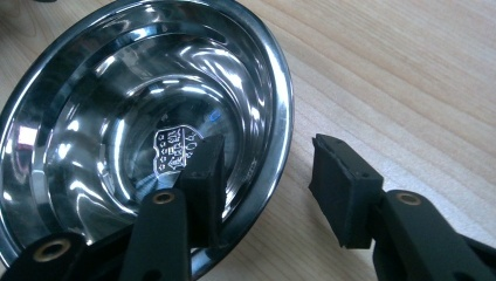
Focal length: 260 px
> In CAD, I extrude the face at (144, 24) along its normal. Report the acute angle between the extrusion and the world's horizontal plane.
34°
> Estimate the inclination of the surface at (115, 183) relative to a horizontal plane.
23°
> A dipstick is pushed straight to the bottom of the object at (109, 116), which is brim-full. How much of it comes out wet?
42 millimeters
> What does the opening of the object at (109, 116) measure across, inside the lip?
121 millimeters
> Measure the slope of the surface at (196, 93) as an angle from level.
27°
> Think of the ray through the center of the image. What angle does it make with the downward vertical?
23°
